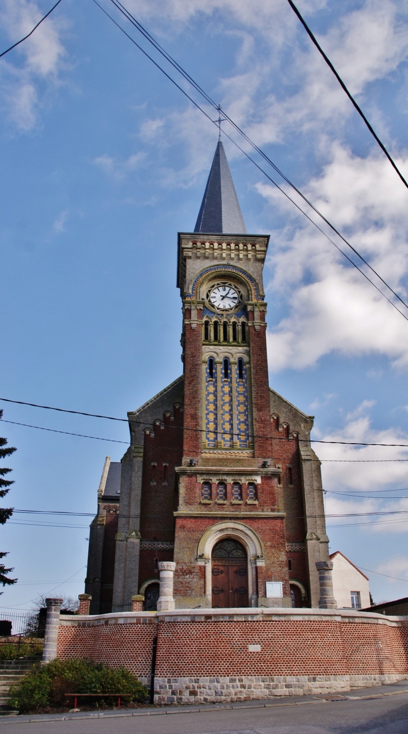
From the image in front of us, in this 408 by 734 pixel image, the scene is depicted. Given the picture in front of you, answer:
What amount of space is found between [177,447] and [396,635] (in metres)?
15.1

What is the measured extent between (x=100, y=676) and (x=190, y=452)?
1309 centimetres

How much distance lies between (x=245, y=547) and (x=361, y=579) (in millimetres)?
29060

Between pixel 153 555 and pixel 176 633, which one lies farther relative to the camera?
pixel 153 555

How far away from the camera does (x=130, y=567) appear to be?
29062mm

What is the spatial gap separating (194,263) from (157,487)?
13097 mm

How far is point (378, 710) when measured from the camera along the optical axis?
13727mm

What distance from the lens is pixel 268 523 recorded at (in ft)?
91.6

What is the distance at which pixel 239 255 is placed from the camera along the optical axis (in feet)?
115

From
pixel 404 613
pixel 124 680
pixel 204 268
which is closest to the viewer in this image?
pixel 124 680

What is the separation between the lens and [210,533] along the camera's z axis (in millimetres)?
27453

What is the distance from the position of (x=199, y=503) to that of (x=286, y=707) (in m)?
13.2

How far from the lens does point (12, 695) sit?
17.7 m

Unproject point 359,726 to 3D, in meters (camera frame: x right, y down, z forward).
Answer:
(3.18, 7.39, 12.02)

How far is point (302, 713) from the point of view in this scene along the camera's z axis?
14.1 meters

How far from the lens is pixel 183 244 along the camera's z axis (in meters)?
35.0

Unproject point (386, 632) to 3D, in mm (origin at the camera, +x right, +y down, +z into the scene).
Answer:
(6404, 9336, 20562)

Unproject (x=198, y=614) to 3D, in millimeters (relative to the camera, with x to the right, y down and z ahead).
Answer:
(-168, 7868, 18578)

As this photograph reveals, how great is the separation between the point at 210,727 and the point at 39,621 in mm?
17381

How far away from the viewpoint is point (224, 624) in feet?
60.5

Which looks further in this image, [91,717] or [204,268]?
[204,268]

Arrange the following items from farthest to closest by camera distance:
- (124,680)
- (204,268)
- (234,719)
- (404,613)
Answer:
(204,268) → (404,613) → (124,680) → (234,719)
